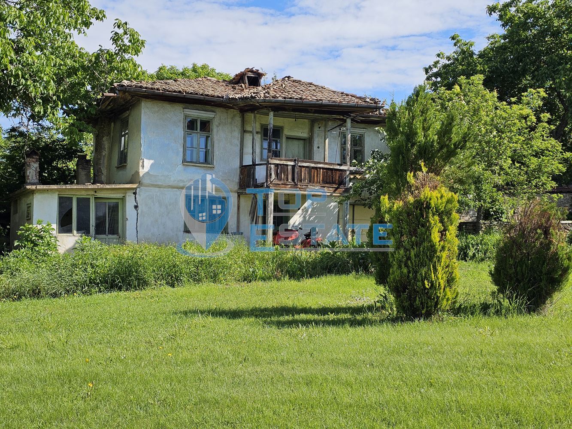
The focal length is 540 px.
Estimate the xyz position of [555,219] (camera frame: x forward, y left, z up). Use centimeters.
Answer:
(841, -421, -8)

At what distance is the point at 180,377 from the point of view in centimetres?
529

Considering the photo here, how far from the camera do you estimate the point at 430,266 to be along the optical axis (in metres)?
7.65

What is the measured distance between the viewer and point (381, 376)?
5.12 metres

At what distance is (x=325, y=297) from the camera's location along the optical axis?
10258 millimetres

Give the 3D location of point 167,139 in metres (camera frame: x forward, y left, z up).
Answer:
(18.38, 4.04, 2.56)

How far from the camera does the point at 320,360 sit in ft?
18.8

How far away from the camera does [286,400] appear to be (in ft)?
15.2

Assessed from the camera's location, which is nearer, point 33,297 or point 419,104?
point 33,297

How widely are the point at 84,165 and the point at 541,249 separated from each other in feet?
53.7

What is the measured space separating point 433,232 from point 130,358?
4.41 metres

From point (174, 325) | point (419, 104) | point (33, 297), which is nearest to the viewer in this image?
point (174, 325)

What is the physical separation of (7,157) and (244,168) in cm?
1087

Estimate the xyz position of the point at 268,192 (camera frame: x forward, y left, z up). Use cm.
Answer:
(1808, 58, 74)

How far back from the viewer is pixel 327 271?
13961 mm

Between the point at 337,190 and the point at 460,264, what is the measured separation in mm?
5944

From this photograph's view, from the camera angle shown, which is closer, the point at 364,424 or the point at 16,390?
the point at 364,424

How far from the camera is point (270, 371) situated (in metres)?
5.38

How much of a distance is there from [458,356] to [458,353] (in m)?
0.10

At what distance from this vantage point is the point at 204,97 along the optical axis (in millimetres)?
17922

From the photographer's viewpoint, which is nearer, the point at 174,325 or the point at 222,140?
the point at 174,325

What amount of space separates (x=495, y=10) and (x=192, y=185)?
17881 mm

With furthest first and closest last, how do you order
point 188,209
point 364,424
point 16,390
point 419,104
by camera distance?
point 188,209 → point 419,104 → point 16,390 → point 364,424
